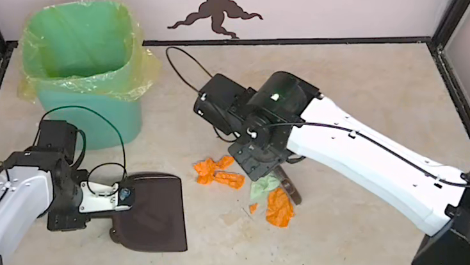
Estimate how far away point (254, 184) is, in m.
0.957
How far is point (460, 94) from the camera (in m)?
1.187
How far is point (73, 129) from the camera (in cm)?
75.7
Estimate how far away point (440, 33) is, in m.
1.241
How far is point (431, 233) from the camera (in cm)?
48.2
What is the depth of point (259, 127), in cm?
52.7
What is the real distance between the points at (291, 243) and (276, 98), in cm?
47.4
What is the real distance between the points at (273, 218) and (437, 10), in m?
0.736
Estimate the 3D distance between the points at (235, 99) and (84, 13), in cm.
48.1
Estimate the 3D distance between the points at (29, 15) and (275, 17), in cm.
61.7
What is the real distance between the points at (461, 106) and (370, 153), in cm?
81.9
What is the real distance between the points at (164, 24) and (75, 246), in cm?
60.8
